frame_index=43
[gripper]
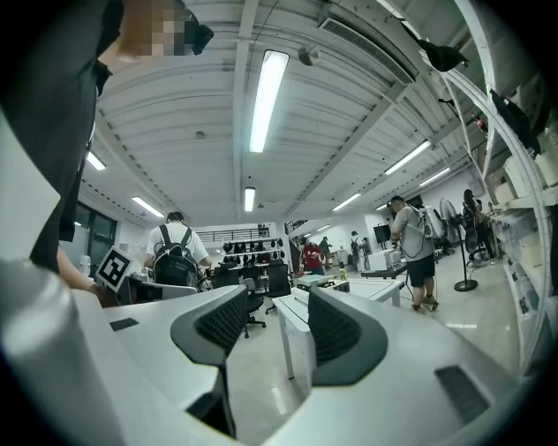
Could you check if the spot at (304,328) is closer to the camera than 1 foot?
no
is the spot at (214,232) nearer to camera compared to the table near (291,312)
no
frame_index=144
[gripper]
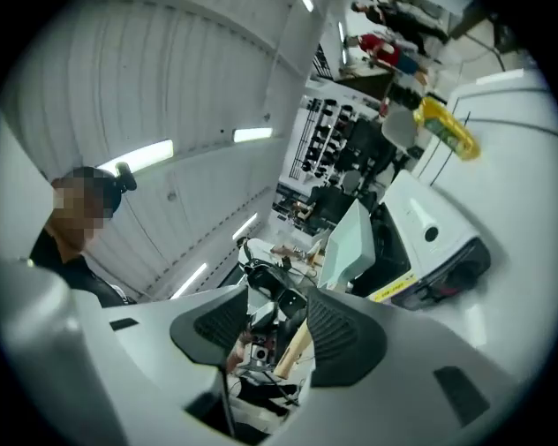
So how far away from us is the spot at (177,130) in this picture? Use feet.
4.1 feet
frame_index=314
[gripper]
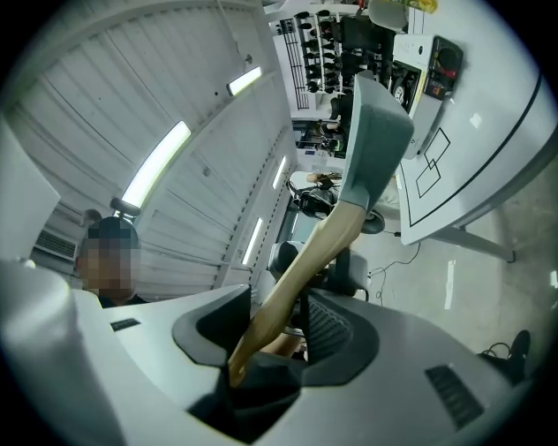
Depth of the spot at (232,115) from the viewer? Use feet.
6.6 feet
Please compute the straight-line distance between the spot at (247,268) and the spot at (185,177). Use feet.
10.0 feet
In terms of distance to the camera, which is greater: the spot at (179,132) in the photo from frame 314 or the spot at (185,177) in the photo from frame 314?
the spot at (185,177) in the photo from frame 314
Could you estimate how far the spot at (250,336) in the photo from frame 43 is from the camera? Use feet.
5.4 feet
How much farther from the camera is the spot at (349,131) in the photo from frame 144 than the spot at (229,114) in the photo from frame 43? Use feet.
1.3 feet
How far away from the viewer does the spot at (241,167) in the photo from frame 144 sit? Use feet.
9.6 feet
